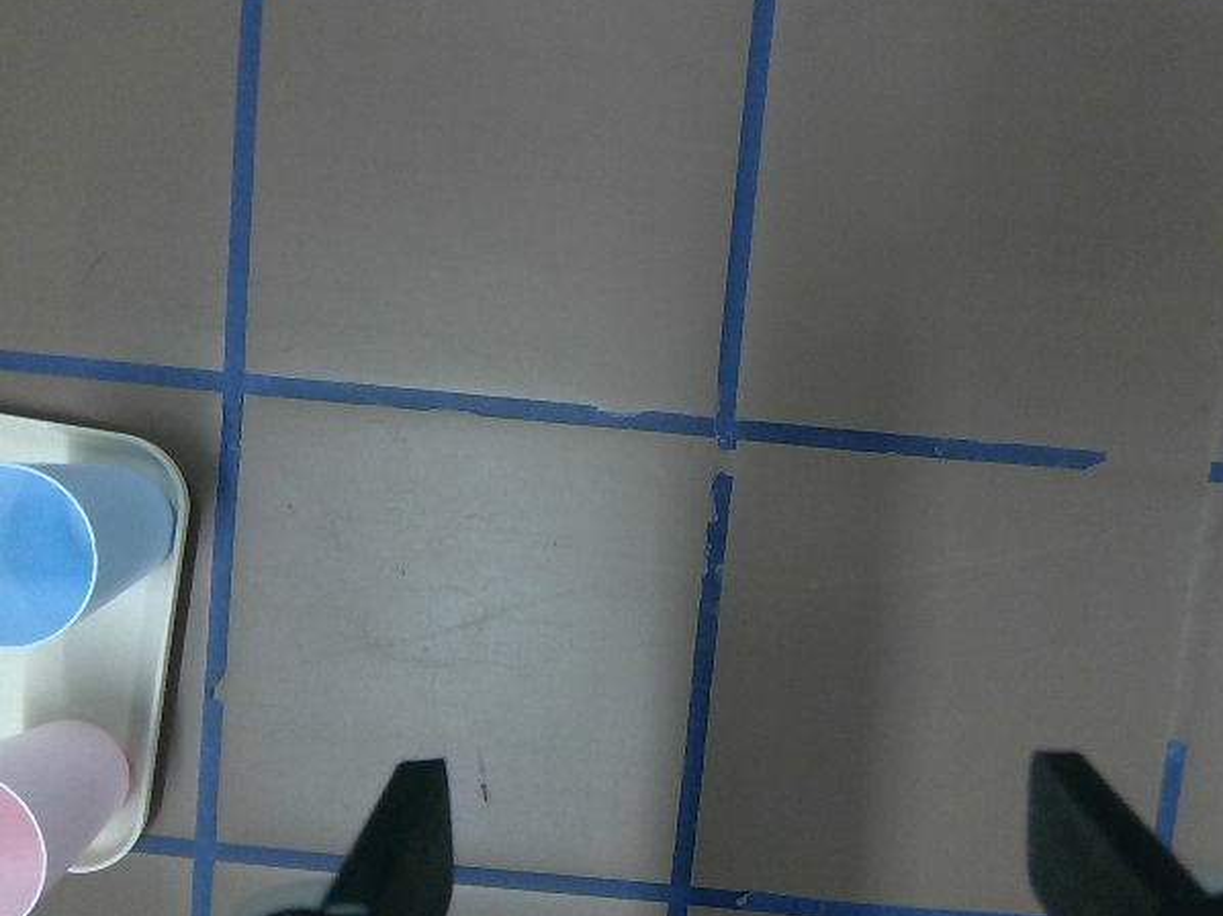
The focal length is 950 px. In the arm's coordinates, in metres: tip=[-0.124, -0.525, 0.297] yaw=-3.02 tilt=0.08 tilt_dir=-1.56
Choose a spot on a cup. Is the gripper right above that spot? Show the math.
Cup: pixel (119, 538)
Spot straight below the gripper: (685, 533)
Error right in the picture ≈ -0.243 m
Error up in the picture ≈ 0.012 m
Picture right, in the arm's axes = (cos(yaw), sin(yaw)) = (cos(-3.02), sin(-3.02)) = (-0.993, -0.121)
Picture up, in the arm's axes = (-sin(yaw), cos(yaw)) = (0.121, -0.993)
Move = error right × picture right + error up × picture up = -0.243 × (-0.993, -0.121) + 0.012 × (0.121, -0.993) = (0.243, 0.017) m
Target = tip + move = (-0.124, -0.525) + (0.243, 0.017) = (0.119, -0.508) m
Distance to move = √(0.243² + 0.017²) = 0.244 m
Lined up (within 0.02 m)? 0.244 ≥ 0.02, so no
